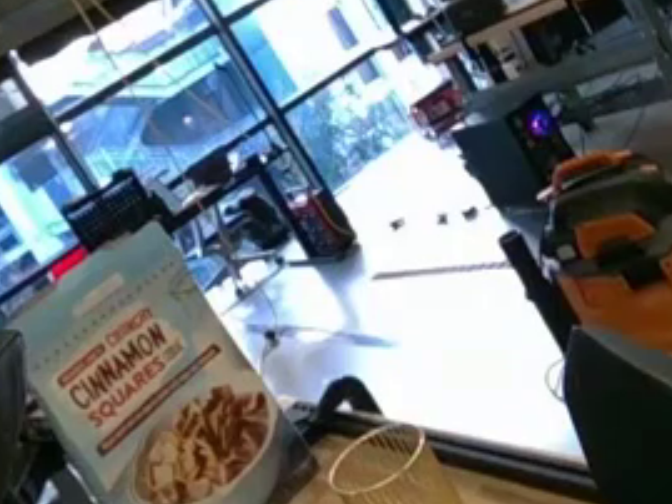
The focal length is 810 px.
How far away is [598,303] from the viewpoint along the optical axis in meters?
2.122

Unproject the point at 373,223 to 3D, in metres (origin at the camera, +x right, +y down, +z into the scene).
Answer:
(0.202, -0.169, 4.751)

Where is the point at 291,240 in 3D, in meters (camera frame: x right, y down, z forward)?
(-0.280, -0.070, 4.872)

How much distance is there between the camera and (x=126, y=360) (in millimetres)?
790

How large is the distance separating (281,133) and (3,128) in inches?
65.52

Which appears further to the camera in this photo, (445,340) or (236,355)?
(445,340)

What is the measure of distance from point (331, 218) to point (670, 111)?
1856 millimetres

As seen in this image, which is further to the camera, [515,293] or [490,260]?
[490,260]

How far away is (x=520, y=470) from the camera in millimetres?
655

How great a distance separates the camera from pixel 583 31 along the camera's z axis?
362.5cm

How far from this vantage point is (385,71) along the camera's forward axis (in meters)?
5.161

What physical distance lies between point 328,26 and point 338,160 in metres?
0.854

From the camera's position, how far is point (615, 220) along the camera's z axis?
6.845 feet

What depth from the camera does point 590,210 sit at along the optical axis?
6.932 ft

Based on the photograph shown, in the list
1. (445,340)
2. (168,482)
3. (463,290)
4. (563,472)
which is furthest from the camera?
(463,290)

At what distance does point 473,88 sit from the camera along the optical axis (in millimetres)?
4355

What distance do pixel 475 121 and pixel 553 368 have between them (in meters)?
1.692

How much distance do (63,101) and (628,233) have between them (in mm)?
3615

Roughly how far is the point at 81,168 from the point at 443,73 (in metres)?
2.172

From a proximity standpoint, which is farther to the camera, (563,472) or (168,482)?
(168,482)

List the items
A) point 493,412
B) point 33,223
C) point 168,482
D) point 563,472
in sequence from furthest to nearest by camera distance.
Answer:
1. point 33,223
2. point 493,412
3. point 168,482
4. point 563,472

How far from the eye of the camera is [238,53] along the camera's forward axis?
499.4cm

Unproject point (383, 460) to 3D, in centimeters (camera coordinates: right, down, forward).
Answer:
(3.4, 15.8, 62.9)
